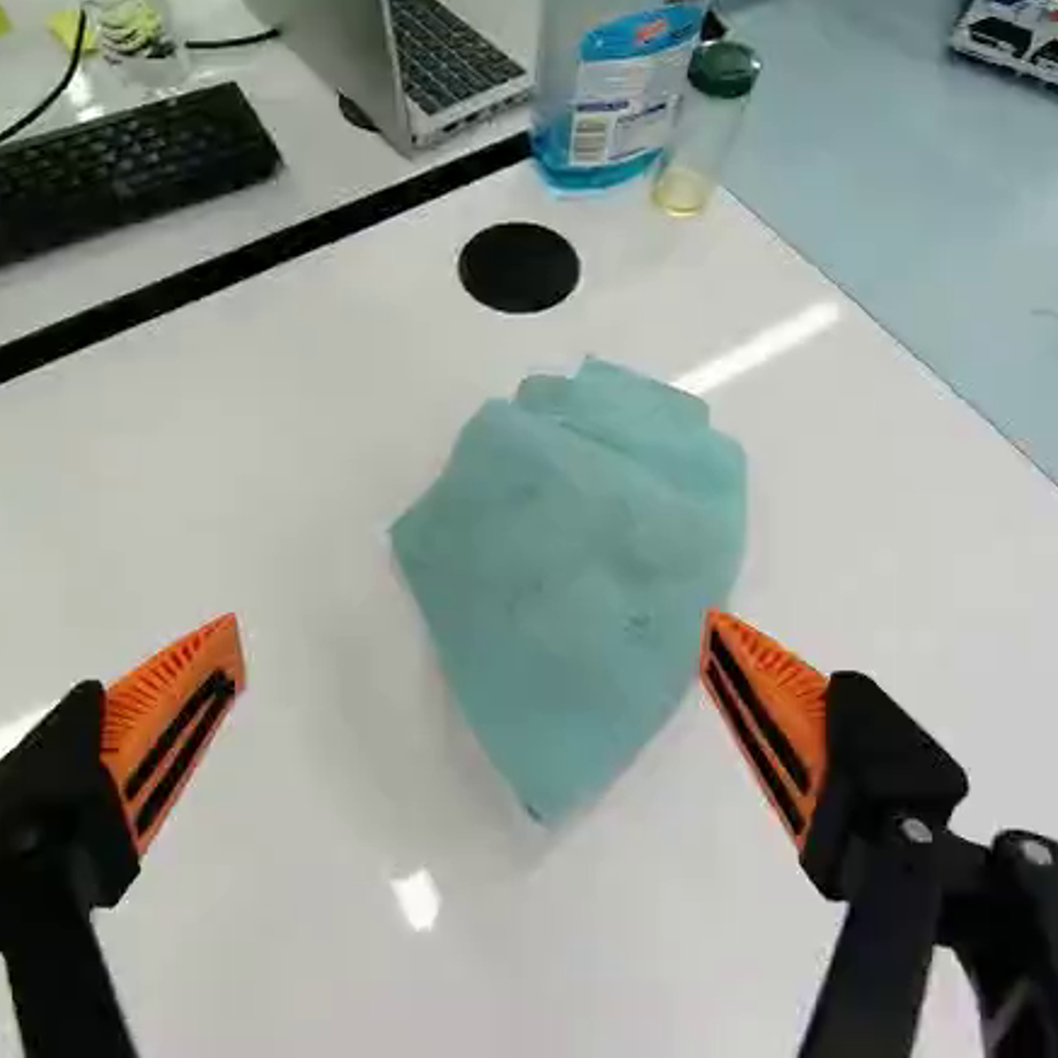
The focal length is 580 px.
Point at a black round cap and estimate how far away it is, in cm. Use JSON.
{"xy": [519, 265], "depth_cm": 42.9}
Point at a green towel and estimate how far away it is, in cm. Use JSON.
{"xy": [575, 553], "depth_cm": 27.8}
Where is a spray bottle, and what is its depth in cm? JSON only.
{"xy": [618, 66], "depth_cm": 37.8}
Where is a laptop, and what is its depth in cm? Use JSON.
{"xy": [378, 20], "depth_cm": 37.7}
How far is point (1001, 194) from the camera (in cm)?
161.4
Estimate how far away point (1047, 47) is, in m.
1.699
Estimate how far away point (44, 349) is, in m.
0.406
